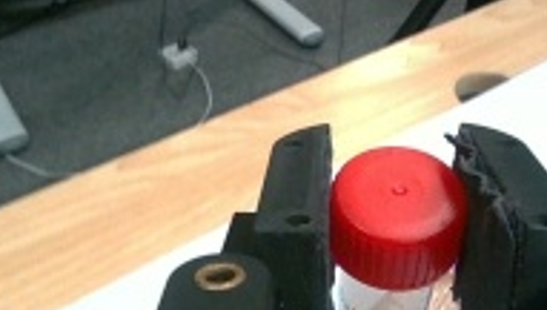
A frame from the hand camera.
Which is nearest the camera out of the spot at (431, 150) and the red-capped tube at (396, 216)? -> The red-capped tube at (396, 216).
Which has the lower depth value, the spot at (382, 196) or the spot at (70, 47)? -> The spot at (382, 196).
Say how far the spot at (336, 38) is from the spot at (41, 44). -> 0.73m.
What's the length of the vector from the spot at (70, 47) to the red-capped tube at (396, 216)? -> 1.59m.
